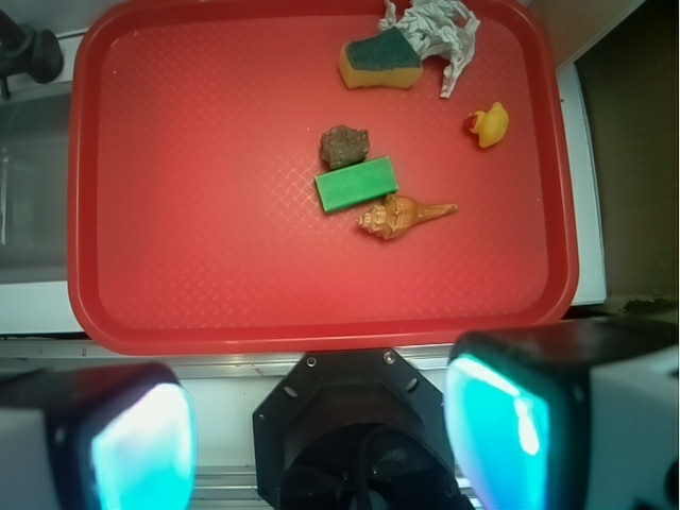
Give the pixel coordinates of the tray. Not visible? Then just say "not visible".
x=192, y=214

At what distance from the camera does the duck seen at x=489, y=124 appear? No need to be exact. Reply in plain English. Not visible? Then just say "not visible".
The range from the camera to the duck seen at x=489, y=124 is 0.27 metres.

